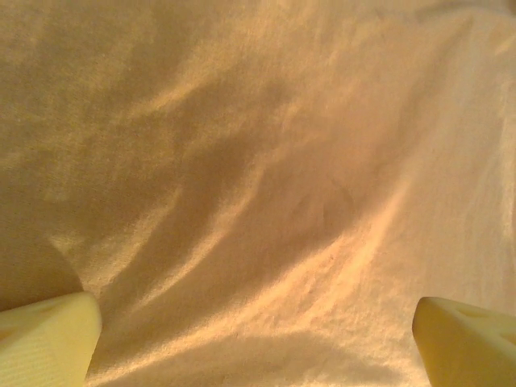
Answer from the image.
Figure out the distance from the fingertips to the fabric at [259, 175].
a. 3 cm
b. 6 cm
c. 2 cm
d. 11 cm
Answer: b
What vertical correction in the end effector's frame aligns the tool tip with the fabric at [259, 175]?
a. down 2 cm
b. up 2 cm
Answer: b
